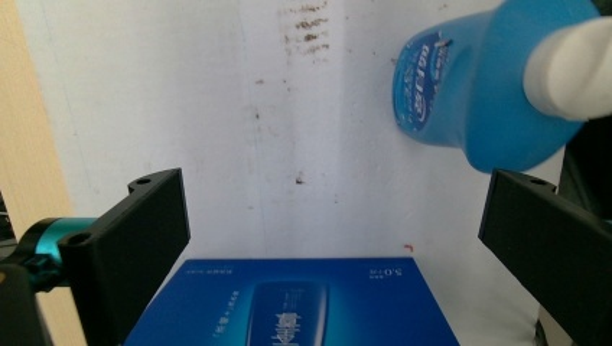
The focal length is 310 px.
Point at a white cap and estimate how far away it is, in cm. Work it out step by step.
Location: (567, 71)
Endpoints: (567, 28), (567, 117)
Size in the image = 117 - 28 = 89 px
Actual size ≈ 3.0 cm
Depth = focal length · actual size / size in the image = 310 · 3.0 / 89 = 10.4 cm
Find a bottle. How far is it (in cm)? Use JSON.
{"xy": [503, 80], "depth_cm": 12.7}
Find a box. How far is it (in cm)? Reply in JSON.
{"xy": [345, 302], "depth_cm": 26.4}
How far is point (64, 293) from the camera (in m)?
0.376
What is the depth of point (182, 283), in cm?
29.8
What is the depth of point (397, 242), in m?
0.328
